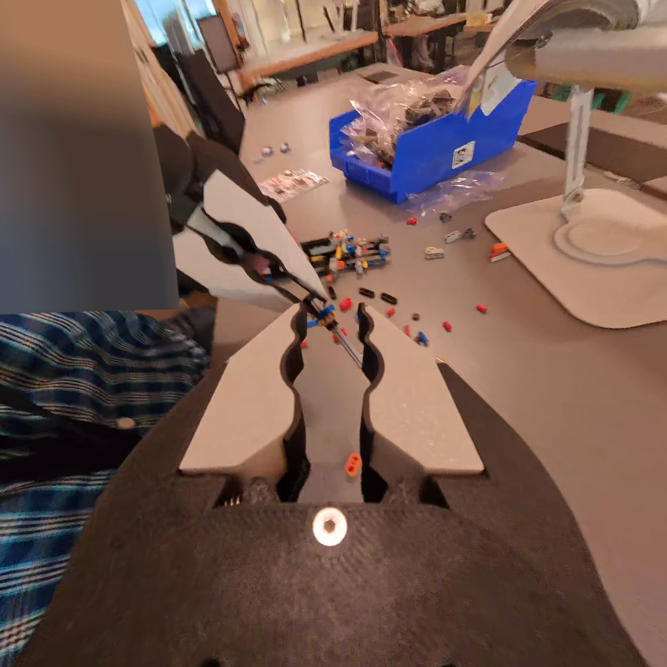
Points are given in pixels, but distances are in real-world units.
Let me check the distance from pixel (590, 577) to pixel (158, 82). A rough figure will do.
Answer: 557 cm
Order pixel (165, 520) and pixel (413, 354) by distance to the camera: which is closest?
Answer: Pixel (165, 520)
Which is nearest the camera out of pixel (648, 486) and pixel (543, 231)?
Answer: Pixel (648, 486)
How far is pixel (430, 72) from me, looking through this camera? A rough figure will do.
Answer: 388 cm
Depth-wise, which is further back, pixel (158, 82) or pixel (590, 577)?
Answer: Pixel (158, 82)
